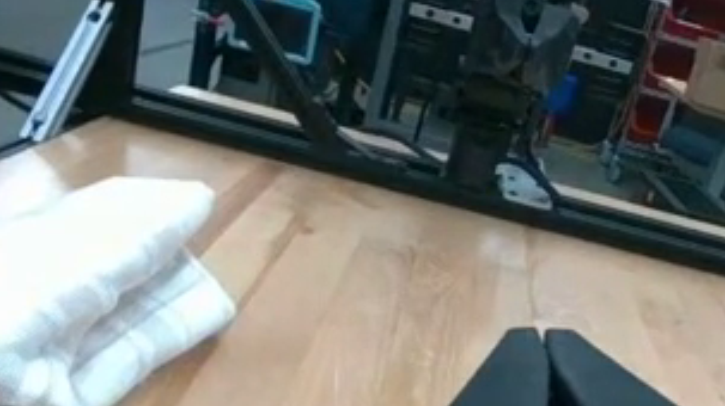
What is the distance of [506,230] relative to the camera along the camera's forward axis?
71.0 centimetres

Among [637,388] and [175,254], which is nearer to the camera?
[637,388]

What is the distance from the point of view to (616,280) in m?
0.646

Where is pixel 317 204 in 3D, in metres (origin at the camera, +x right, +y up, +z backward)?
(-0.036, -0.002, -0.670)

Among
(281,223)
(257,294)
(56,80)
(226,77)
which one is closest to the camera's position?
(257,294)

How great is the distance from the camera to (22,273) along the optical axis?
12.85 inches

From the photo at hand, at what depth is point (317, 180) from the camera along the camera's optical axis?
72.8 centimetres

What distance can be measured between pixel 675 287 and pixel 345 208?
11.79 inches

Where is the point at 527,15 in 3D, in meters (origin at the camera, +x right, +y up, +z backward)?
(0.126, 0.141, -0.583)

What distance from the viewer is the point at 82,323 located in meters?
0.328

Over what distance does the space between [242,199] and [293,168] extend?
0.105m

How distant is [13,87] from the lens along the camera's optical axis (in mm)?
805

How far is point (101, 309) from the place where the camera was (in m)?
0.338

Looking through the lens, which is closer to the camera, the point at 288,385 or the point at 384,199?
the point at 288,385

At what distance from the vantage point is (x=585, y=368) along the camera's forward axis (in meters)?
0.089

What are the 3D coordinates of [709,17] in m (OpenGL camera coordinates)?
(1.653, 0.886, -3.559)

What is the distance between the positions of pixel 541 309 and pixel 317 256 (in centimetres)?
16.9

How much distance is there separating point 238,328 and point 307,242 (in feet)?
0.467

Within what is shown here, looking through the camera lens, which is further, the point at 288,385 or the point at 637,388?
the point at 288,385

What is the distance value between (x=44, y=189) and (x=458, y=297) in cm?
30.3

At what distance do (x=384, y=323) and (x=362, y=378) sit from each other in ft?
0.225

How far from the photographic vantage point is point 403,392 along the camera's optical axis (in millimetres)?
429

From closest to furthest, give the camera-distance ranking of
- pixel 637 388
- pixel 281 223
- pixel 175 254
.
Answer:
pixel 637 388, pixel 175 254, pixel 281 223
